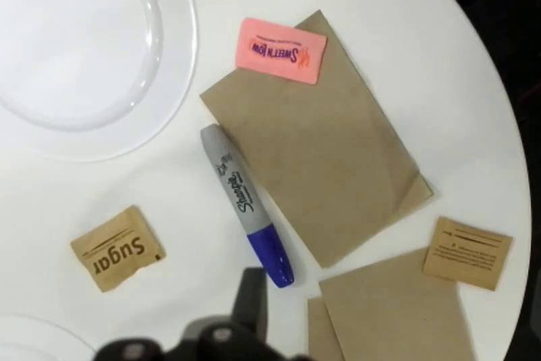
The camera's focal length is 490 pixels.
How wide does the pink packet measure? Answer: Approximately 3.5 cm.
